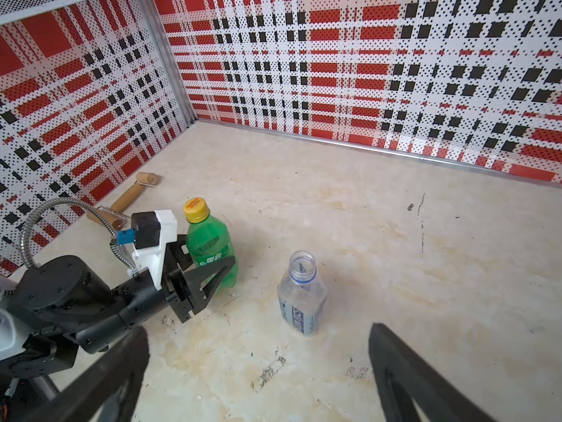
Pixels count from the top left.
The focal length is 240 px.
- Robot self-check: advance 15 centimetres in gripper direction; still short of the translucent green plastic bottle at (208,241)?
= yes
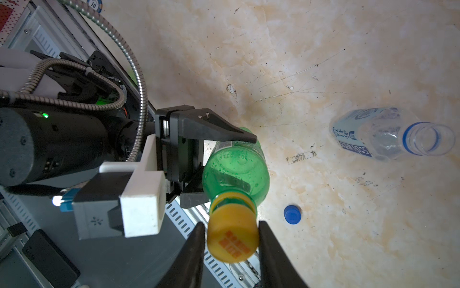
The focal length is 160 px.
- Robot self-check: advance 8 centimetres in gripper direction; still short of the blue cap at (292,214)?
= yes
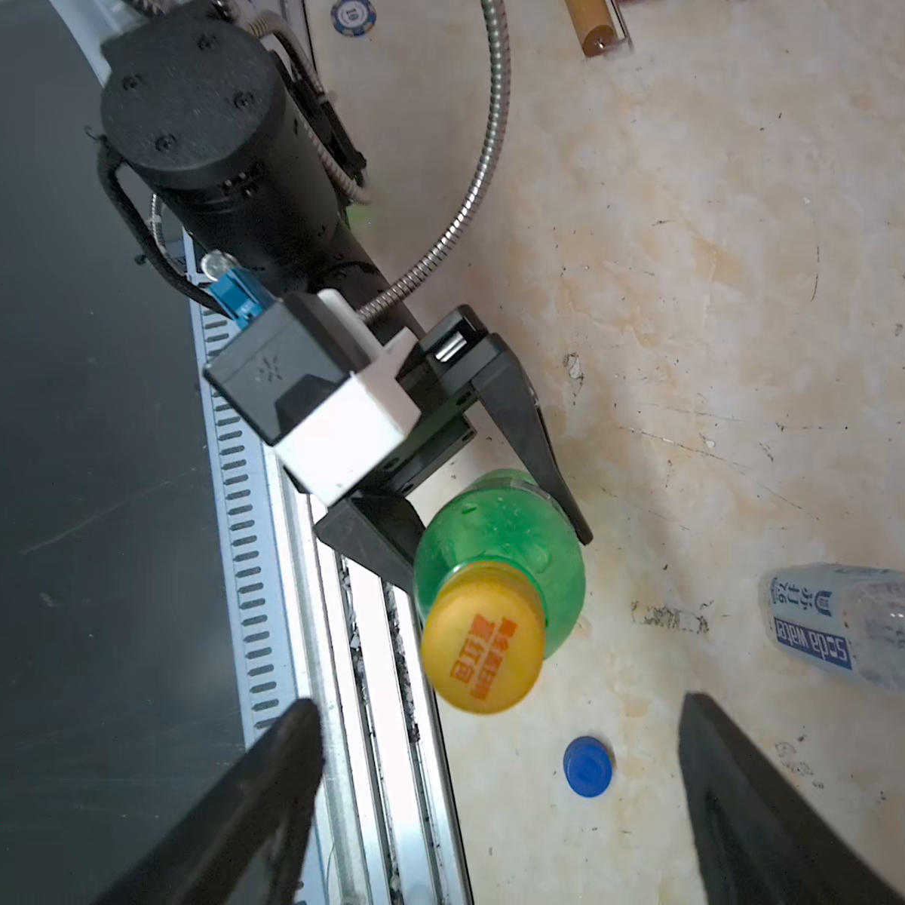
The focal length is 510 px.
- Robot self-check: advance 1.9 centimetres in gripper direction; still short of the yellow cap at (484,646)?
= yes
